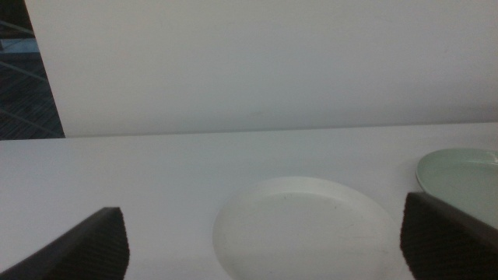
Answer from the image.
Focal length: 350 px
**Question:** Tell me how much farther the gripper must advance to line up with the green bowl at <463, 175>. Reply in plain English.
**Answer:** That'd be 0.309 metres.

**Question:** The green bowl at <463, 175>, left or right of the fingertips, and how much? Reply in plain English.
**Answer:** 0.276 metres right or so.

